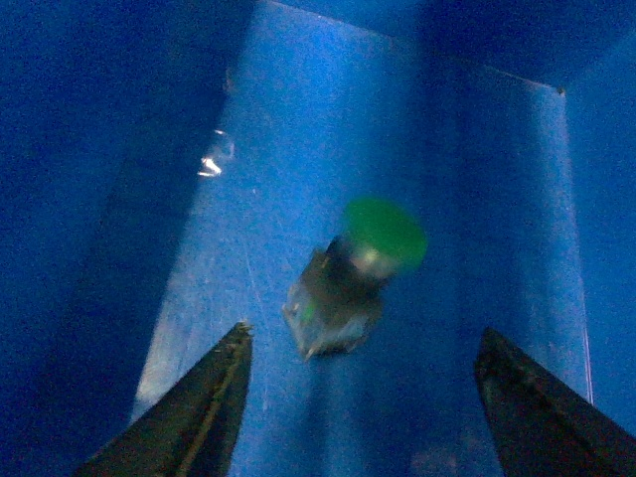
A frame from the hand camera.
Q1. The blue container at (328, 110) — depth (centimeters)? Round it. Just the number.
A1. 28

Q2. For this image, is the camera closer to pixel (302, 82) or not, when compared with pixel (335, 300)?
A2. no

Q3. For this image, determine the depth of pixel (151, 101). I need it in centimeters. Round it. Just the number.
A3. 26

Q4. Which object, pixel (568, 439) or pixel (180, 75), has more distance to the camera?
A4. pixel (180, 75)

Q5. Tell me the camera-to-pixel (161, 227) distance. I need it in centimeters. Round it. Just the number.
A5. 23

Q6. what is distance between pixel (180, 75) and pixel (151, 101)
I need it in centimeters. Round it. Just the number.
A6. 3

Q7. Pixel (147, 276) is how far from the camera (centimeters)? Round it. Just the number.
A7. 22

